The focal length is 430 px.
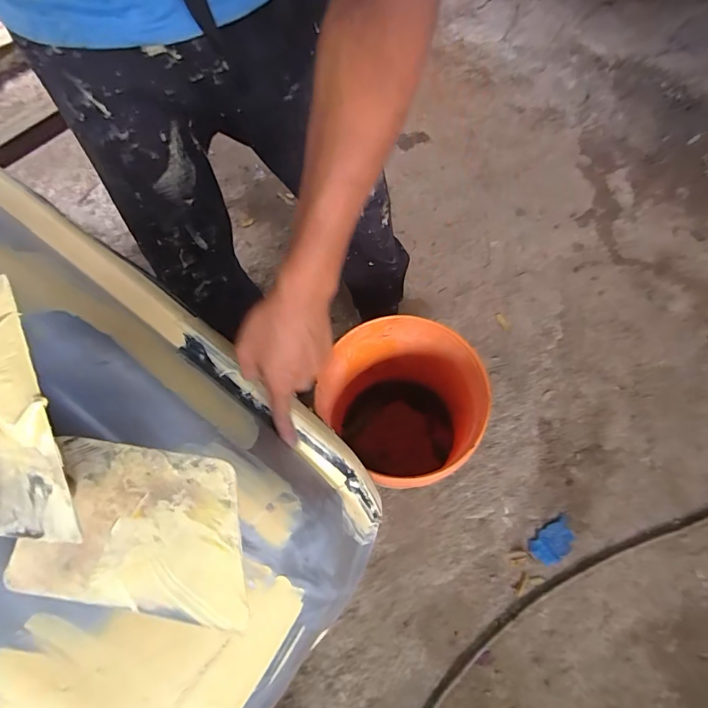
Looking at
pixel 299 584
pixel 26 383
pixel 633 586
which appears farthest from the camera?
pixel 633 586

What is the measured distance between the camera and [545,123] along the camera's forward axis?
141.0 centimetres

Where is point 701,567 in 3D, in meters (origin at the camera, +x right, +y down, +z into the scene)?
(0.793, 0.487, 0.901)

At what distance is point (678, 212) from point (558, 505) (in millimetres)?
1022

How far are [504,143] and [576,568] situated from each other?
1.276 m

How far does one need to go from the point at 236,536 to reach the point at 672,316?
1.435 meters

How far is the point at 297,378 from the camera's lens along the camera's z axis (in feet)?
1.283

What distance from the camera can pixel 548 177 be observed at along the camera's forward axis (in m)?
1.311

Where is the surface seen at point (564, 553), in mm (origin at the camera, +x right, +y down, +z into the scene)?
(492, 465, 939)

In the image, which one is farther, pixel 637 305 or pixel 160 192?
pixel 637 305

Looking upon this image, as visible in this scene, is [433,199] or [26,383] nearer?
[26,383]

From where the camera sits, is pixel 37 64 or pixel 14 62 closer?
pixel 37 64

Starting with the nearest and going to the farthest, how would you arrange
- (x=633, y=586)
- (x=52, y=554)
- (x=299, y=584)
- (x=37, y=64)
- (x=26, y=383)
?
(x=26, y=383) → (x=52, y=554) → (x=299, y=584) → (x=37, y=64) → (x=633, y=586)

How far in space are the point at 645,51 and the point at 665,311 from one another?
1.023 meters

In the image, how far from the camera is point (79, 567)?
10.02 inches

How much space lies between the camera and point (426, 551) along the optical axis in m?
0.933

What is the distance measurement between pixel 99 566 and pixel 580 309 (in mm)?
1256

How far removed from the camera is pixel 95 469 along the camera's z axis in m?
0.256

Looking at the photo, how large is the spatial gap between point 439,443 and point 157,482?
804 mm

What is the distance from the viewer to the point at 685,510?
3.144 feet

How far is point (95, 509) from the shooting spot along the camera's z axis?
0.832ft

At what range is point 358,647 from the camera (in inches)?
34.15

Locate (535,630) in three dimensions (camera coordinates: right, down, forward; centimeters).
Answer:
(40.3, 61.2, 88.8)
